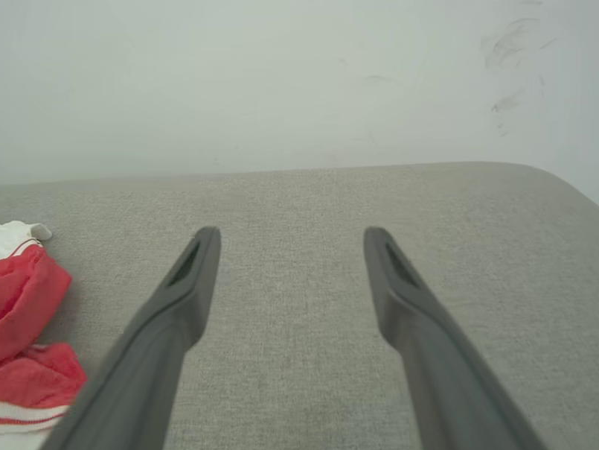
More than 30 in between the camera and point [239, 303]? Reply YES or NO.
NO.

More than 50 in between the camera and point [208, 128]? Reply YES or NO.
NO.

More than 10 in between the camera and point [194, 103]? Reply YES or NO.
YES.

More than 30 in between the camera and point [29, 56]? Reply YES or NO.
NO.

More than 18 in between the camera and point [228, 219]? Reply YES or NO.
NO.

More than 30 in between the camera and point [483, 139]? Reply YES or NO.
NO.

